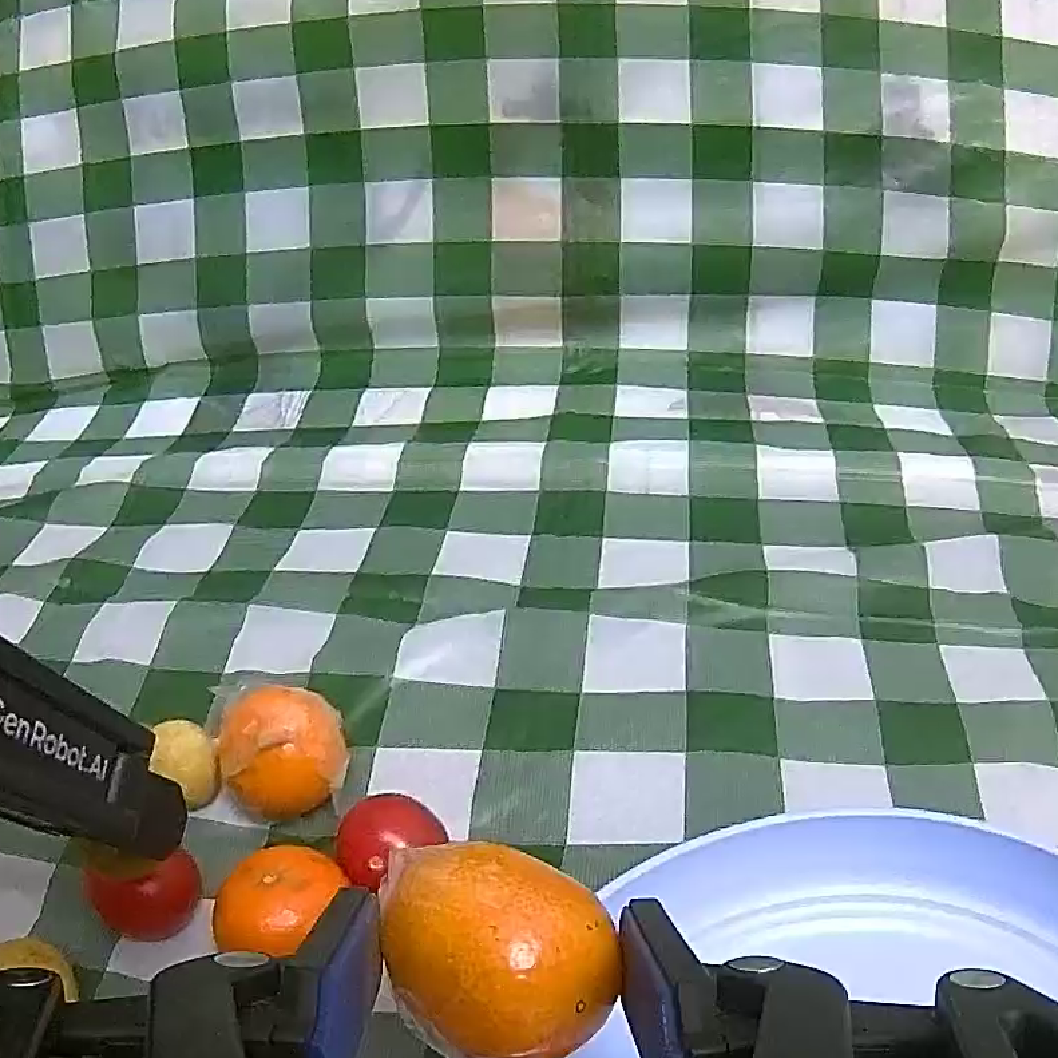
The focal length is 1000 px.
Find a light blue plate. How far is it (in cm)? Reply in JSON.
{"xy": [884, 899], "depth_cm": 24.0}
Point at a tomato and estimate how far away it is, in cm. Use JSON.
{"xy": [387, 821], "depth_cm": 26.0}
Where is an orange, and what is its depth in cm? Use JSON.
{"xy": [498, 954], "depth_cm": 12.7}
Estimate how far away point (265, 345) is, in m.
0.475
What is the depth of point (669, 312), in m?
0.451
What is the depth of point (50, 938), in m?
0.259
